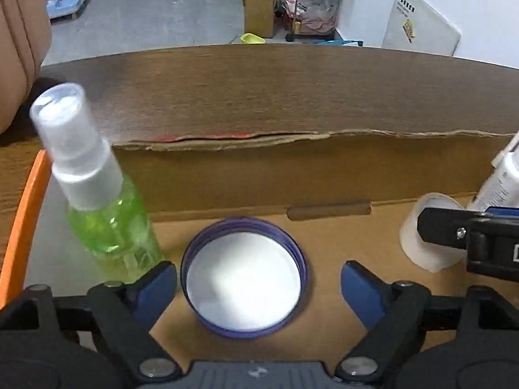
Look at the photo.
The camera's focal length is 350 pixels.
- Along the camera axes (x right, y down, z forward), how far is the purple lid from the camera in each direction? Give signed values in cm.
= (-0.8, 5.4, 18.2)
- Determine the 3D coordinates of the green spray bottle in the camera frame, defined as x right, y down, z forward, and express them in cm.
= (-5.6, 1.2, 11.6)
